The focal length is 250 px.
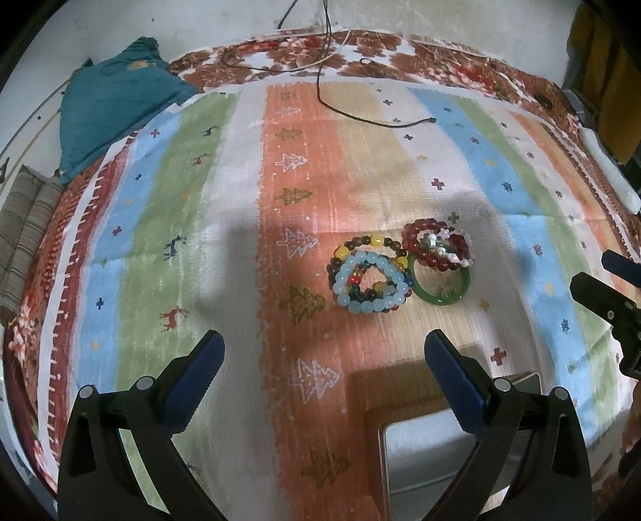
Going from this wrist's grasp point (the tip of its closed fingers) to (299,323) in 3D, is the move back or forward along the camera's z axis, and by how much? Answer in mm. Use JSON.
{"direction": "forward", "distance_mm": 82}

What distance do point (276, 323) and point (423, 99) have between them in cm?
52.2

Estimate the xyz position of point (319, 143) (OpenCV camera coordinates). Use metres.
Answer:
(-0.007, -0.176, 0.327)

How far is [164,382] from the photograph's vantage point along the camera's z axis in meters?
0.066

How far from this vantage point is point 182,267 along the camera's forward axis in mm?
235

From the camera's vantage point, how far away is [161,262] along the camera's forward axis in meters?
0.238

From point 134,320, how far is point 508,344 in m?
0.409

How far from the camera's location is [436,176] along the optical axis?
0.990 ft

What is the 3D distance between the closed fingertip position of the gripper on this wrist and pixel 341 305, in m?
0.087

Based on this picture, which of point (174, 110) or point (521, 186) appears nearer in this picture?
point (521, 186)

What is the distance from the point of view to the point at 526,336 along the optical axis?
201 mm

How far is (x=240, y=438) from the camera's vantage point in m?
0.161

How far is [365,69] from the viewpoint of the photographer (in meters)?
0.482

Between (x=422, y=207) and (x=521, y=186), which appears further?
(x=521, y=186)

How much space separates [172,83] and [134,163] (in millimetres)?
285

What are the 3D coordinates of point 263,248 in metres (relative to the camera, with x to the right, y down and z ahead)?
(-0.062, -0.017, 0.247)

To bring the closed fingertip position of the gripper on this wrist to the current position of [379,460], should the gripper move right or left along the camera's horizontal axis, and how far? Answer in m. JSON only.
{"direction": "right", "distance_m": 0.034}

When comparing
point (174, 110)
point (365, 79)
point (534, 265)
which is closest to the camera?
point (534, 265)

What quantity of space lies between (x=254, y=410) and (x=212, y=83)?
0.693m

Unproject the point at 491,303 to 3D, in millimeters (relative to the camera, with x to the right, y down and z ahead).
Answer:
(184, 42, 224)

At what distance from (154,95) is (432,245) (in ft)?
2.201

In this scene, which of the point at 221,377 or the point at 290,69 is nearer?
the point at 221,377

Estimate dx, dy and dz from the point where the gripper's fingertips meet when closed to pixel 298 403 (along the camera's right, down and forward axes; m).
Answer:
(-0.021, 0.079, 0.048)

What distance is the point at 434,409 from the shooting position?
0.134 metres

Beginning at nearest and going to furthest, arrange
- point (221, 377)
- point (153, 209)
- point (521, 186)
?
point (221, 377), point (153, 209), point (521, 186)

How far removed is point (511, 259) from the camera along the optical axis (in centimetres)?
24.4

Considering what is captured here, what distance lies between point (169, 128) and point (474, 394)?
21.90 inches
